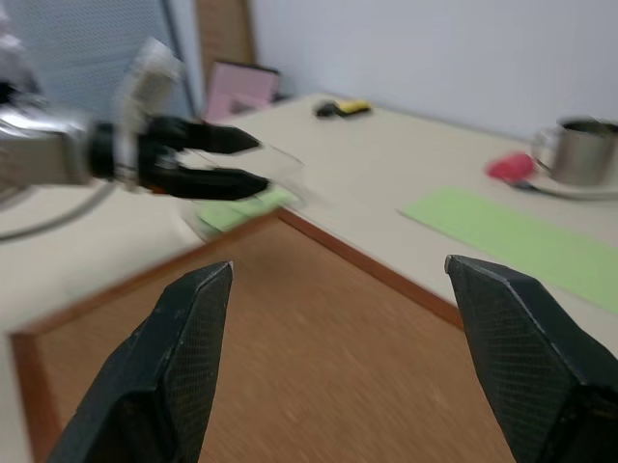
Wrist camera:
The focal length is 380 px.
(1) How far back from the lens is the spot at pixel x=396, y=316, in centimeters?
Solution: Close to 30.9cm.
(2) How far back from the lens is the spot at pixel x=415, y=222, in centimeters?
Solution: Close to 43.9cm.
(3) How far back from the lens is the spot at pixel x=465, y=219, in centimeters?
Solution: Close to 43.8cm.
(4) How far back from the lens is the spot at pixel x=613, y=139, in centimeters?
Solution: Close to 43.9cm.
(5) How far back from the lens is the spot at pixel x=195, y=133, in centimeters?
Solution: Close to 33.9cm.
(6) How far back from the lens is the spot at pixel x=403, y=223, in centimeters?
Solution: Close to 43.9cm.
